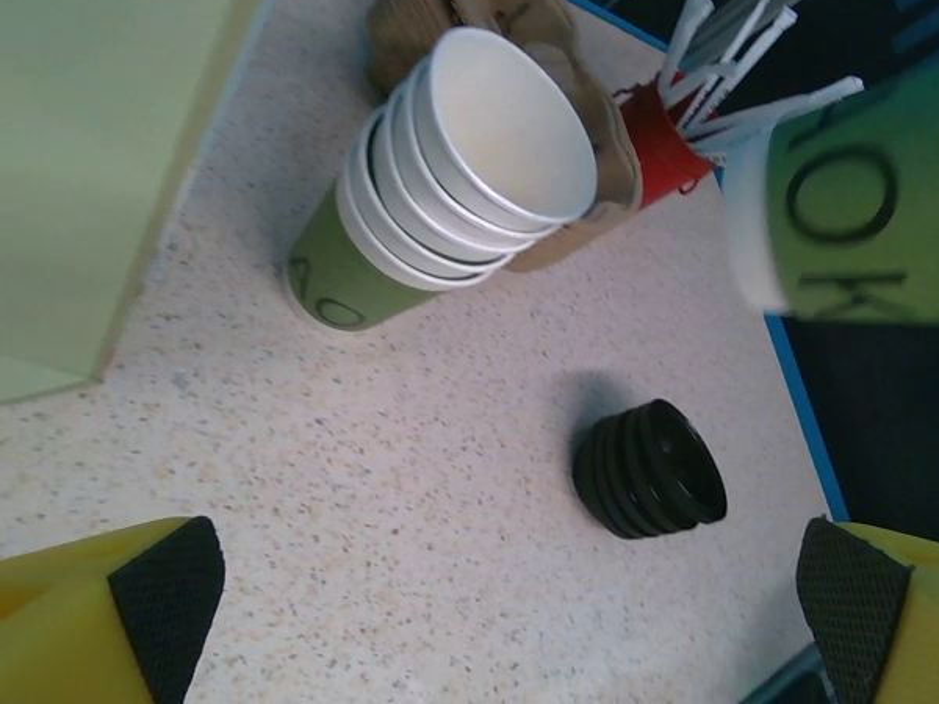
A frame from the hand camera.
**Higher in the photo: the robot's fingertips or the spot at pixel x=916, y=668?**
The robot's fingertips are higher in the photo.

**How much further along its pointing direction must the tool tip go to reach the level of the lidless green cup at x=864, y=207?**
Looks like 0.087 metres.

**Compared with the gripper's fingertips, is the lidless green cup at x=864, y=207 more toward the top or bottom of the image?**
The lidless green cup at x=864, y=207 is closer to the top edge than the gripper's fingertips.

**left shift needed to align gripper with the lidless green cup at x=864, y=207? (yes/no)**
no

